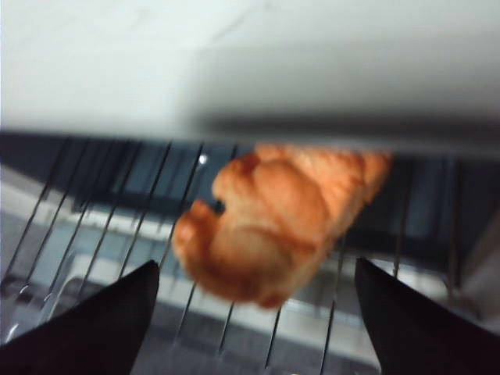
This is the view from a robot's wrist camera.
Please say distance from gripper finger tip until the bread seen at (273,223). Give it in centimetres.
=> about 2 centimetres
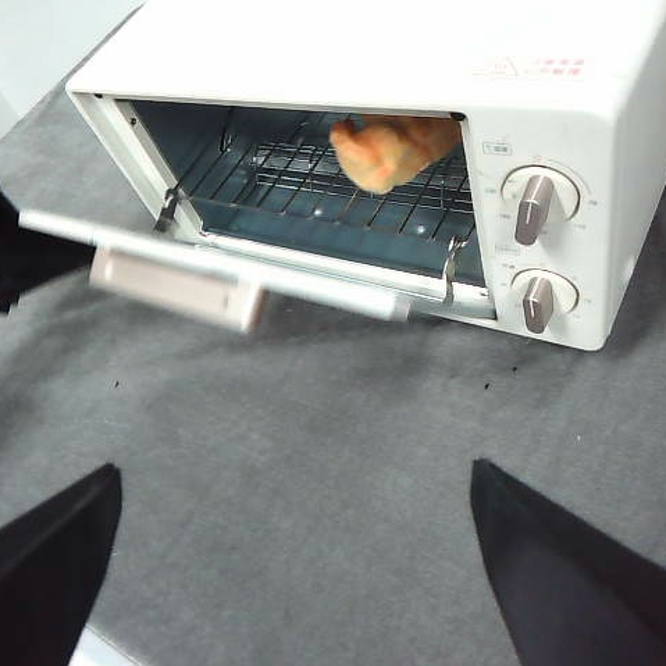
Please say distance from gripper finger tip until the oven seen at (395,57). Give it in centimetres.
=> about 27 centimetres
